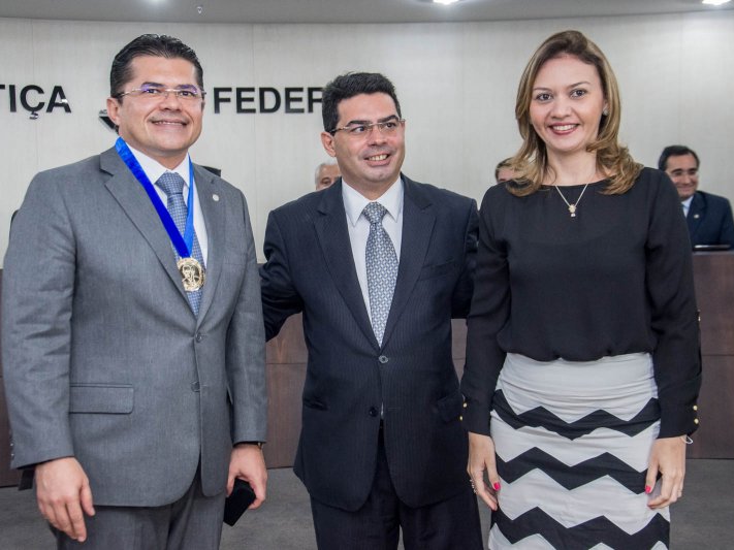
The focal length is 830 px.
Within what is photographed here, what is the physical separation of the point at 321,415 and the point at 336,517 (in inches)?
11.3

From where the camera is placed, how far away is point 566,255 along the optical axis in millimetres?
1919

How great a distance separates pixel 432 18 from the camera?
800 cm

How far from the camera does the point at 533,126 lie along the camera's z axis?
2076 mm

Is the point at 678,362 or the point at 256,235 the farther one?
the point at 256,235

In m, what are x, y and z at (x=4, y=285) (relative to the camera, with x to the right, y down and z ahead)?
(-0.78, 0.02, 1.79)

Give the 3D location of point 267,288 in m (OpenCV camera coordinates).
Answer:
(-0.30, 0.04, 2.50)

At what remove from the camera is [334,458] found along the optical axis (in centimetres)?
232

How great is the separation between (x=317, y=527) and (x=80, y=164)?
1.22 meters

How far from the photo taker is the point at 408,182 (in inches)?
97.7

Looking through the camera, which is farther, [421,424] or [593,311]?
[421,424]

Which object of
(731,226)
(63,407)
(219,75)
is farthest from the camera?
(219,75)

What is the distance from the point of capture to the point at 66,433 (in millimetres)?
1765

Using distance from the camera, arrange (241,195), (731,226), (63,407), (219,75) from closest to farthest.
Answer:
(63,407) → (241,195) → (731,226) → (219,75)

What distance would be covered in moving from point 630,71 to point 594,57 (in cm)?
663

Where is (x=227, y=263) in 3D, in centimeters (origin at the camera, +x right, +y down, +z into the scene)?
(-34, -3, 203)

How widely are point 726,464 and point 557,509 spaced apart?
3656 mm

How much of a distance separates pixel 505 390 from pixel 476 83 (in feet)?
21.9

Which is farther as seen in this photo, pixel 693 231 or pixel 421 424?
pixel 693 231

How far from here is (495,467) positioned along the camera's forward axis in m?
2.07

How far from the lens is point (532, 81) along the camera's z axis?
2.03 metres

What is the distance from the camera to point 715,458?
521 cm

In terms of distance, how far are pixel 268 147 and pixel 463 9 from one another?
2271 mm
